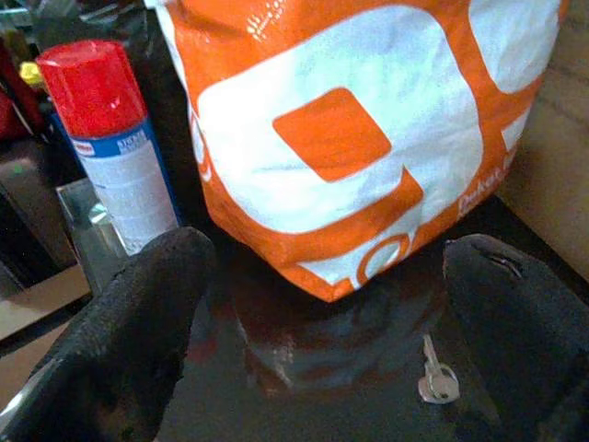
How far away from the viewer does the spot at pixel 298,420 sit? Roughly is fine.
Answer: ~281 millimetres
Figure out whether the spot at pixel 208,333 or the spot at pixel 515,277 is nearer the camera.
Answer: The spot at pixel 515,277
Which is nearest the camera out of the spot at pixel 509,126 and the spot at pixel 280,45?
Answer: The spot at pixel 280,45
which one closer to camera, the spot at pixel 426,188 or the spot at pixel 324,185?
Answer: The spot at pixel 324,185
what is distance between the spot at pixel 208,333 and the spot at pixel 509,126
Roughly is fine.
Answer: ~313 millimetres
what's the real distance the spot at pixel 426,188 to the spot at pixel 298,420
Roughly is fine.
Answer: ~204 millimetres
